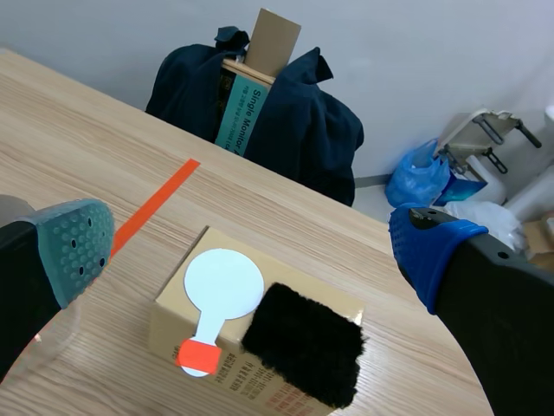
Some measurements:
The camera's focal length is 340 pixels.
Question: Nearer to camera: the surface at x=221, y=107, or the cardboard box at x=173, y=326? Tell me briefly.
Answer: The cardboard box at x=173, y=326 is in front.

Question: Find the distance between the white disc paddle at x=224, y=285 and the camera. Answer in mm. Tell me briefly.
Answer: Close to 295 millimetres.

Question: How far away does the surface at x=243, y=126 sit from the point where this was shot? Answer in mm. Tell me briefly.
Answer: It's 634 millimetres away.

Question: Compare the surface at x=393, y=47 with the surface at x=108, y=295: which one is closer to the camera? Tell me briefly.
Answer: Should be the surface at x=108, y=295.

